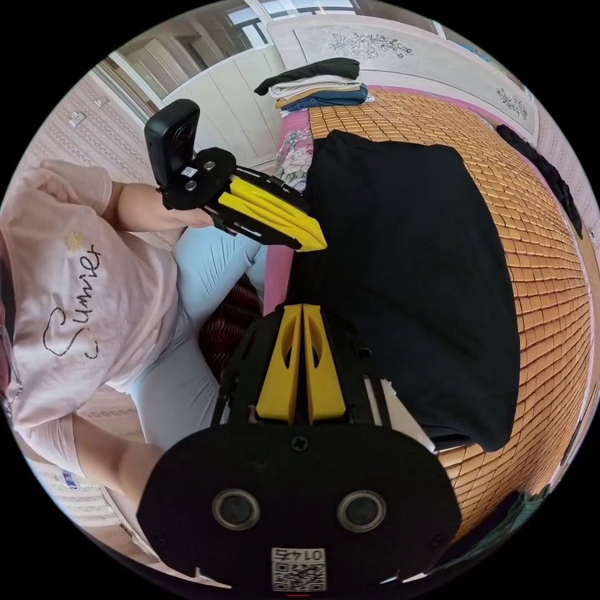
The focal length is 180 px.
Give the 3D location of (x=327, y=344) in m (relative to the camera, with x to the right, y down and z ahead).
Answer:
(0.015, 0.019, 0.087)

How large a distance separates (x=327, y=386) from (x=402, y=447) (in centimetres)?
3.7

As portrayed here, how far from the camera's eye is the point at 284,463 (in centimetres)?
3.9

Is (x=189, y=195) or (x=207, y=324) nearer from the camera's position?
(x=189, y=195)

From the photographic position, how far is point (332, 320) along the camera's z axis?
0.101 metres

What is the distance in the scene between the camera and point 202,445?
4.1 centimetres

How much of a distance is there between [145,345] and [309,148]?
1.949ft

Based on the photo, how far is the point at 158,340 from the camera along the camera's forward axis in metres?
0.346

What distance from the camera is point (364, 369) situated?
72 mm

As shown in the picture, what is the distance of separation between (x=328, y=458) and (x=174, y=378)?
0.426m

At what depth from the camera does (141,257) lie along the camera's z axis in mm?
317

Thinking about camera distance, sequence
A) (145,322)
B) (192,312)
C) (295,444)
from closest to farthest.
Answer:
(295,444), (145,322), (192,312)

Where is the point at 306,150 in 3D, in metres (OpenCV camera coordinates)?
(0.021, -0.354, 0.313)

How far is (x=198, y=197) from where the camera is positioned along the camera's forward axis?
11.5 cm

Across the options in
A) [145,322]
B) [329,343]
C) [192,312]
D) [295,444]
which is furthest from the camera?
[192,312]

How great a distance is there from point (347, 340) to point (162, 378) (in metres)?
0.435

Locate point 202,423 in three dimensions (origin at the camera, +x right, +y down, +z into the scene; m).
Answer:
(-0.183, 0.226, 0.265)

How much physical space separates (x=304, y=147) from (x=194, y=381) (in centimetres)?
60.3

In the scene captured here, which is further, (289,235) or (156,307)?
(156,307)

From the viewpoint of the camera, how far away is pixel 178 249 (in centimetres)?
40.4

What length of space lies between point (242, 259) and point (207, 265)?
0.094 meters

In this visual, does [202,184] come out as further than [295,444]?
Yes

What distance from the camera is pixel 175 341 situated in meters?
0.405
